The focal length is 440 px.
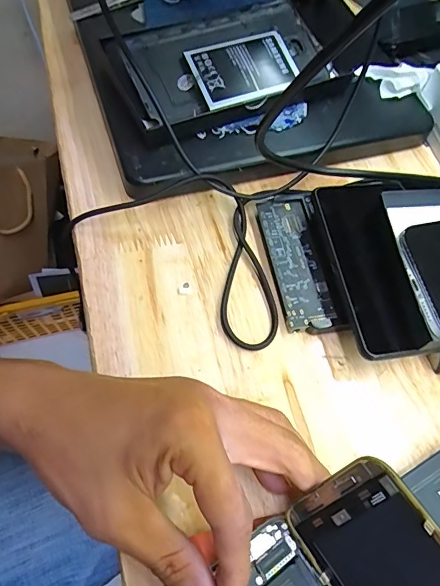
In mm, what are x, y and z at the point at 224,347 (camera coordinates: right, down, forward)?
(3, 34, 272)

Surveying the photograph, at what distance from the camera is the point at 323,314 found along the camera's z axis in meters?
0.276

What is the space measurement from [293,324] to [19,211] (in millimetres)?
631

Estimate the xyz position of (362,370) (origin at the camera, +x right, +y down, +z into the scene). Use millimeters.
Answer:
(89, 48, 272)

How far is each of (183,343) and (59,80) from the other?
26.1 cm

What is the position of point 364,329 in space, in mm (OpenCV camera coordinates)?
(84, 21, 254)

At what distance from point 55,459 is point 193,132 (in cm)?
23.7

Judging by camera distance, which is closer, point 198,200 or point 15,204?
point 198,200

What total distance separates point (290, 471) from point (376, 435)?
0.083 m

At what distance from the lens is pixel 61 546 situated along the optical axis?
32.0 centimetres

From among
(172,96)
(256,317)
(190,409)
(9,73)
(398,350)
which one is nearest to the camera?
(190,409)

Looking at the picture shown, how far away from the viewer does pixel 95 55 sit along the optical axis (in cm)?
36.3

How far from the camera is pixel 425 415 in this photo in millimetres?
263

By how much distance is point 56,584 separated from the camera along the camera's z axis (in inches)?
13.04

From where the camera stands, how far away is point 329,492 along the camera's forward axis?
19.5 centimetres

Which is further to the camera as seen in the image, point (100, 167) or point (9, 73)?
point (9, 73)

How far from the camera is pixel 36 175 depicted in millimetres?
733

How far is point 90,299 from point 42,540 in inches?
7.31

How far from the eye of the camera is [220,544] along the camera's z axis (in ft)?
0.589

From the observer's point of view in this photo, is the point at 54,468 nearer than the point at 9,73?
Yes

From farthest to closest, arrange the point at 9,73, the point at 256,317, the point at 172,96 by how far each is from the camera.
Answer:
the point at 9,73, the point at 172,96, the point at 256,317

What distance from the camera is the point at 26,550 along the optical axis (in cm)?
31.6

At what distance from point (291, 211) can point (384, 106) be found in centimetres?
13.6
